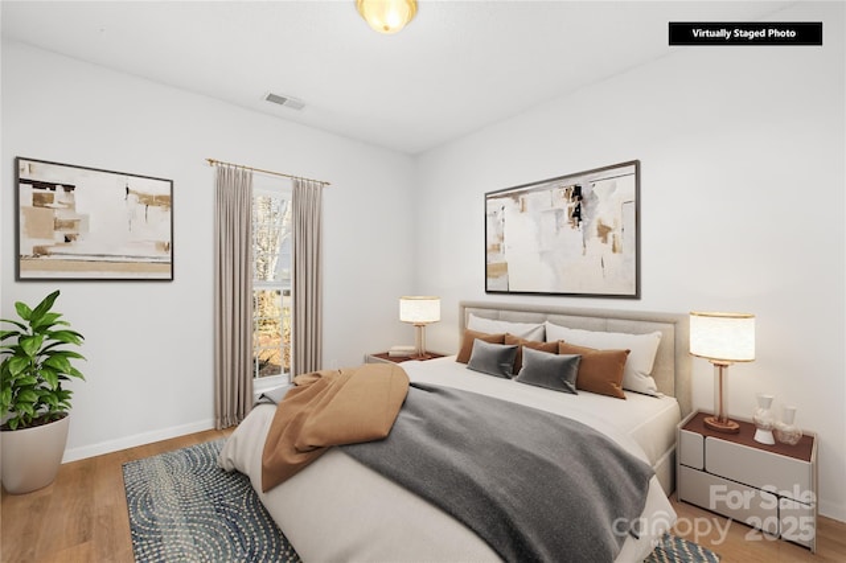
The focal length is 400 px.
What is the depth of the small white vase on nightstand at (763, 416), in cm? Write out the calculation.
Opposite edges: (763, 394), (764, 444)
Actual span ≈ 27.5 cm
Span in pixels = √((764 - 763)² + (444 - 394)²) = 50 px
Distance = focal length · actual span / span in pixels = 400 · 27.5 / 50 = 220.0 cm
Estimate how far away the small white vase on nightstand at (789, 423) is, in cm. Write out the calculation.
Opposite edges: (788, 405), (788, 445)
Actual span ≈ 20.8 cm
Span in pixels = 445 - 405 = 40 px
Distance = focal length · actual span / span in pixels = 400 · 20.8 / 40 = 208.0 cm
